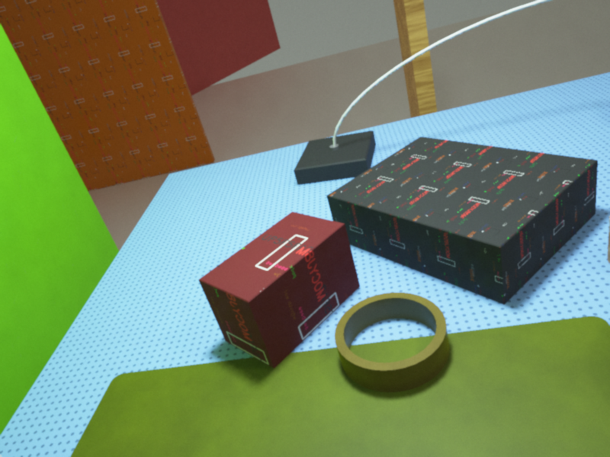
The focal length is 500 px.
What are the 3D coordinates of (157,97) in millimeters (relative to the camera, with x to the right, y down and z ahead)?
(-779, -691, 2620)

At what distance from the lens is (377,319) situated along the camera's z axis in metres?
0.45

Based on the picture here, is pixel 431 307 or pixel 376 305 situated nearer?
pixel 431 307

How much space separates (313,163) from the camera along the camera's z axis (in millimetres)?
741

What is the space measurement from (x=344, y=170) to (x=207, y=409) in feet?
1.36

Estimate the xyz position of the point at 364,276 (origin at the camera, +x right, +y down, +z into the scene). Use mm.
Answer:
(62, 50, 516)

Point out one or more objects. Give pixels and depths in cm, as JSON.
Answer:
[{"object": "box", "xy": [281, 286], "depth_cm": 42.0}]

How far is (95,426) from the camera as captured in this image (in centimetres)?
42.8

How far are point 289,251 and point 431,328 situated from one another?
0.14 meters

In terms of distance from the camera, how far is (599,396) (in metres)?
0.34

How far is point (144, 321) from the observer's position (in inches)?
21.49

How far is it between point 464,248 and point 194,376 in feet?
0.88

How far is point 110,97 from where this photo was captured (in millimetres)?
2625

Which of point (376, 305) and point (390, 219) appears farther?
point (390, 219)

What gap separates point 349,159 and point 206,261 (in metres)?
0.25

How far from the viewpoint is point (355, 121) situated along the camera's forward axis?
2.79 m

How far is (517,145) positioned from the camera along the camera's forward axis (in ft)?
2.25

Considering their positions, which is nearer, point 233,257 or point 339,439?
point 339,439
